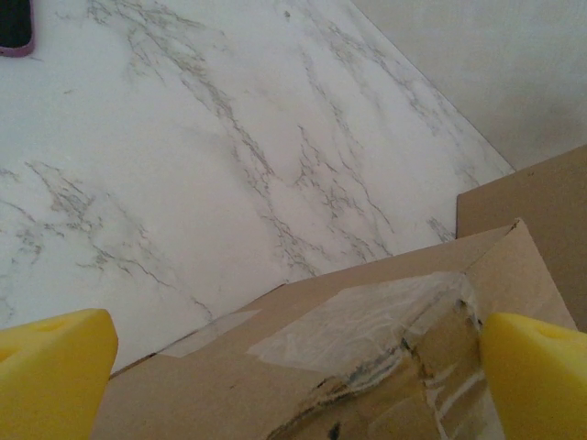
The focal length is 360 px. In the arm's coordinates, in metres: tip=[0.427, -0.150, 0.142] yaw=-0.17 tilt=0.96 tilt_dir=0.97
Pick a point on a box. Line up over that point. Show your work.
Box: pixel (268, 373)
Going straight down, the gripper lands at: (175, 333)
Error right in the picture ≈ -0.005 m, ignoring height (the point only appears right of the landing spot because of the viewpoint)
Error up in the picture ≈ -0.011 m
Picture right, in the arm's axes = (cos(yaw), sin(yaw)) = (cos(-0.17), sin(-0.17)) = (0.986, -0.169)
Picture up, in the arm's axes = (-sin(yaw), cos(yaw)) = (0.169, 0.986)
Move = error right × picture right + error up × picture up = -0.005 × (0.986, -0.169) + (-0.011) × (0.169, 0.986) = (-0.007, -0.010) m
New position = tip + move = (0.427, -0.150) + (-0.007, -0.010) = (0.420, -0.160) m
Distance to move = √((-0.007)² + (-0.010)²) = 0.012 m
Lined up before moving (within 0.02 m)? 0.012 < 0.02, so yes
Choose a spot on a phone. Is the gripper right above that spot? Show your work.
Phone: pixel (16, 36)
Going straight down, the gripper lands at: (175, 333)
Error right in the picture ≈ -0.107 m
Error up in the picture ≈ 0.156 m
Picture right, in the arm's axes = (cos(yaw), sin(yaw)) = (cos(-0.17), sin(-0.17)) = (0.986, -0.169)
Picture up, in the arm's axes = (-sin(yaw), cos(yaw)) = (0.169, 0.986)
Move = error right × picture right + error up × picture up = -0.107 × (0.986, -0.169) + 0.156 × (0.169, 0.986) = (-0.079, 0.172) m
New position = tip + move = (0.427, -0.150) + (-0.079, 0.172) = (0.348, 0.022) m
Distance to move = √((-0.079)² + 0.172²) = 0.189 m
Lined up (within 0.02 m)? 0.189 ≥ 0.02, so no
